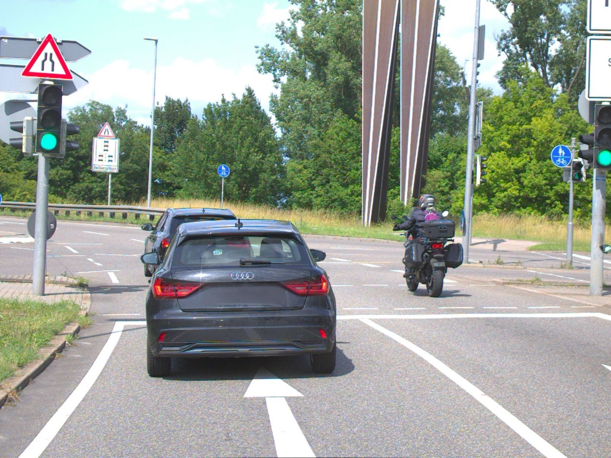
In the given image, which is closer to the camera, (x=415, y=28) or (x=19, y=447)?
(x=19, y=447)

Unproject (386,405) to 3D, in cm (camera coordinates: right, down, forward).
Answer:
(64, 138, 1034)

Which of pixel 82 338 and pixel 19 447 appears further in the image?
pixel 82 338

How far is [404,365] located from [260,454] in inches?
182

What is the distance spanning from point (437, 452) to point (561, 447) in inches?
31.2

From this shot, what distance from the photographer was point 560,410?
10.1m

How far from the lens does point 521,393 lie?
1080cm

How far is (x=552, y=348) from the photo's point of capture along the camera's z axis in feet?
46.8

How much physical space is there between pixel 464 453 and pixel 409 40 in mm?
56808

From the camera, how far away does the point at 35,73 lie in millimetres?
21168

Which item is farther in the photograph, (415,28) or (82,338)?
(415,28)

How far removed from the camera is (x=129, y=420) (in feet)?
31.1

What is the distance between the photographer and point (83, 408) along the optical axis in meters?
10.1

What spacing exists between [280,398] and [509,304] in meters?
10.0

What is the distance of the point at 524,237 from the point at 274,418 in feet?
152

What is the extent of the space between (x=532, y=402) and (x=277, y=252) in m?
3.09

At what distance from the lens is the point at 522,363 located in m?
12.9

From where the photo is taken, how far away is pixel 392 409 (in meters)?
10.0

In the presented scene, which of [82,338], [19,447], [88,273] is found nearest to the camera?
[19,447]

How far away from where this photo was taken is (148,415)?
381 inches

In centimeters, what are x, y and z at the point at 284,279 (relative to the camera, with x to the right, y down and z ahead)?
(-18, 43, 1115)

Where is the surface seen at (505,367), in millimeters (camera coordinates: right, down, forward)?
(1910, 1316, 12547)

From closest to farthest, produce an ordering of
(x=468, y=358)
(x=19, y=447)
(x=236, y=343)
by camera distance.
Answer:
(x=19, y=447), (x=236, y=343), (x=468, y=358)
